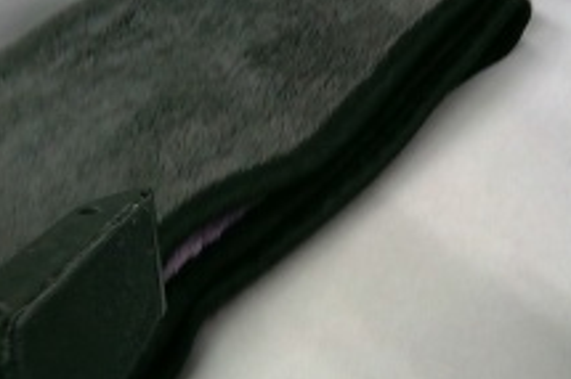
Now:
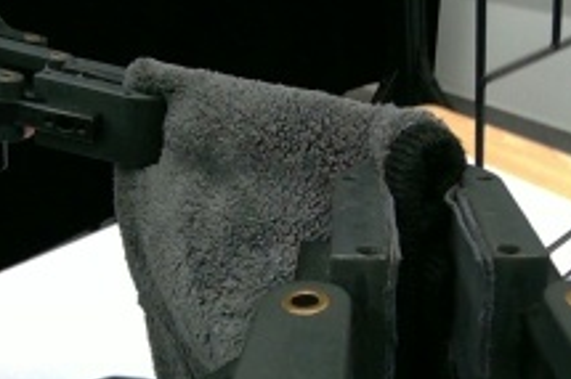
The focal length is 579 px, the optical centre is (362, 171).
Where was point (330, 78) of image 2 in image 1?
out of view
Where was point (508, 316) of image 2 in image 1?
on the gripper
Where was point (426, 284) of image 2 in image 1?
moved
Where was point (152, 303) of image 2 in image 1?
moved
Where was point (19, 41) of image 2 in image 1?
moved
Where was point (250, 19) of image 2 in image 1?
out of view
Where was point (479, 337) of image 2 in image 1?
on the gripper
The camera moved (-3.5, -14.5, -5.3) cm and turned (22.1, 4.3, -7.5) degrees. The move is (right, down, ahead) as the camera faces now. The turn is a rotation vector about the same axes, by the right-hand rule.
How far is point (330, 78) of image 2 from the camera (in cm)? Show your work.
Same point in image 1: out of view, so can't triangulate
Depth ≈ 172.2 cm
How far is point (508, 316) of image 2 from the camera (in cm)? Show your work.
Same point in image 1: it moves with the camera, so can't triangulate
Depth ≈ 7.8 cm
